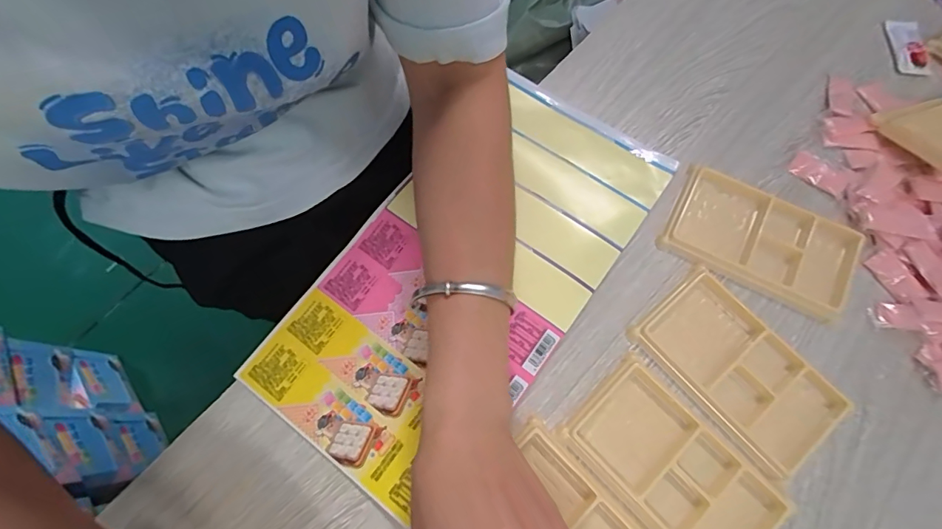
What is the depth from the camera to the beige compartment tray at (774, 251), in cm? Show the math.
Edges: (673, 205), (850, 282)
Actual size parallel to the image plane ≈ 14.6 cm
Size in the image = √((850 − 673)² + (282 − 205)²) = 193 px
Focal length ≈ 460 px
Distance = focal length × actual size / size in the image = 460 × 14.6 / 193 = 34.8 cm
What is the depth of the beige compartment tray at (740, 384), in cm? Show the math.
Edges: (662, 301), (818, 444)
Actual size parallel to the image plane ≈ 14.9 cm
Size in the image = √((818 − 662)² + (444 − 301)²) = 212 px
Distance = focal length × actual size / size in the image = 460 × 14.9 / 212 = 32.3 cm
